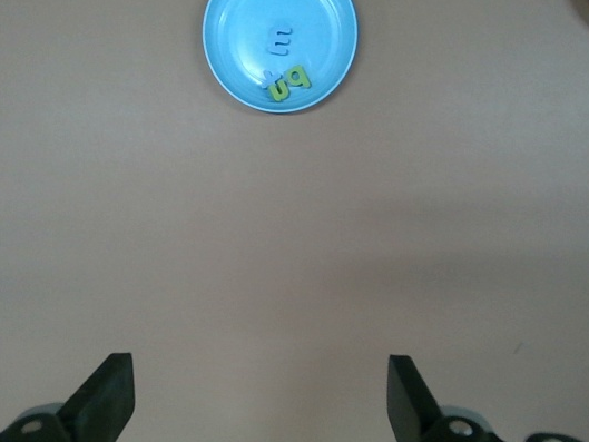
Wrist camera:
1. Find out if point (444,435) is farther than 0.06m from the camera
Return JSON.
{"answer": true}
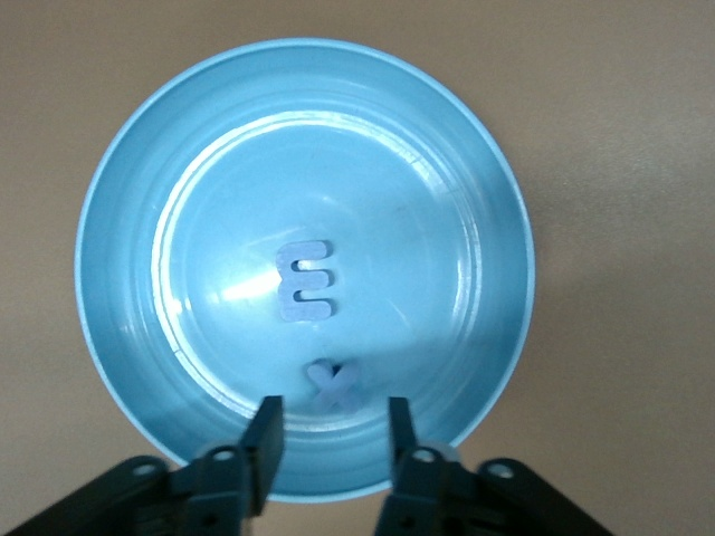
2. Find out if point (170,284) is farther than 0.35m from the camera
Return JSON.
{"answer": false}
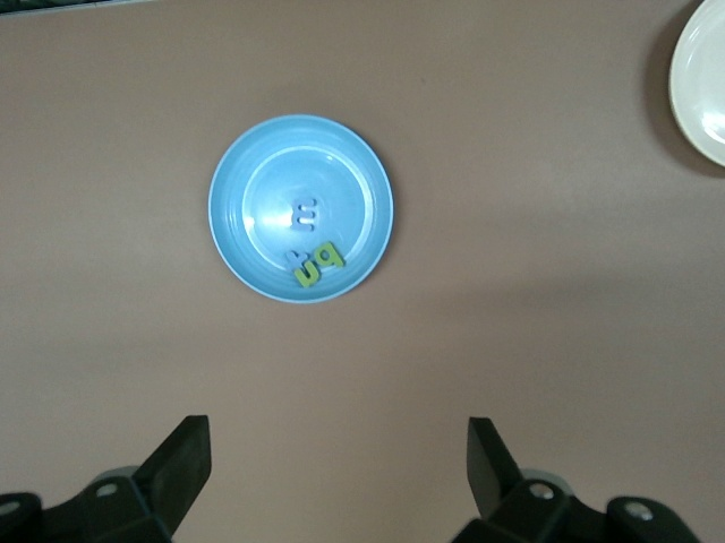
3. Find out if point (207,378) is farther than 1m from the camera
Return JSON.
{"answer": false}
